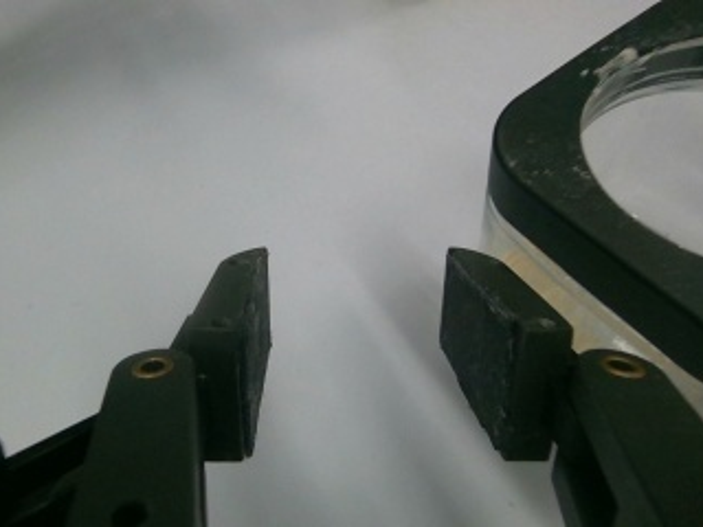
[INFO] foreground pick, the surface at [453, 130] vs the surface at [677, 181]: the surface at [677, 181]
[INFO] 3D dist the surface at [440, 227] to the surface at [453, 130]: 50 millimeters
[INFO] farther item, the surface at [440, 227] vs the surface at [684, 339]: the surface at [440, 227]
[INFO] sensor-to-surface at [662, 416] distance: 62 millimeters
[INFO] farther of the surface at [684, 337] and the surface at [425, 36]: the surface at [425, 36]
